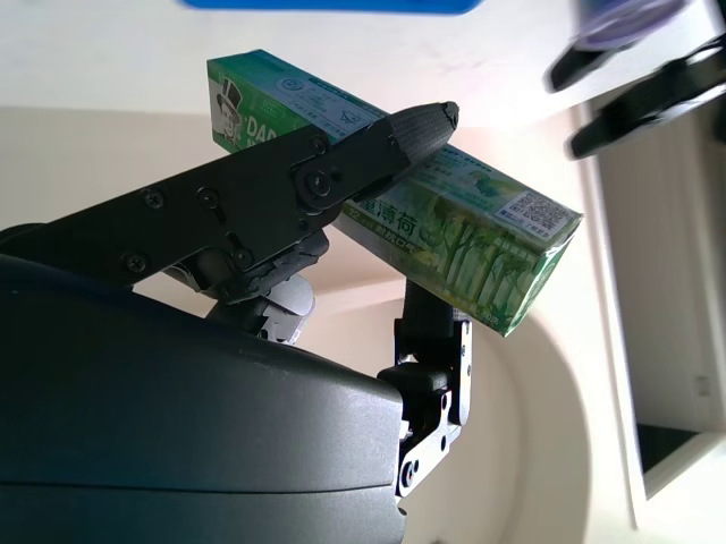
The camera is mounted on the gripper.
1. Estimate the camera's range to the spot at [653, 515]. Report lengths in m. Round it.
It's 1.13 m away.
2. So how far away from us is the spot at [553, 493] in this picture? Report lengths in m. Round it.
The spot at [553, 493] sits about 0.98 m away.
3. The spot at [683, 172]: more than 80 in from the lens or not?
no
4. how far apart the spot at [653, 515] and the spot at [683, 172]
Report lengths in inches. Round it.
Close to 35 in.
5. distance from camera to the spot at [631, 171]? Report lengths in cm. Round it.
It's roughly 120 cm from the lens.
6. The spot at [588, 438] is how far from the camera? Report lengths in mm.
903 mm.
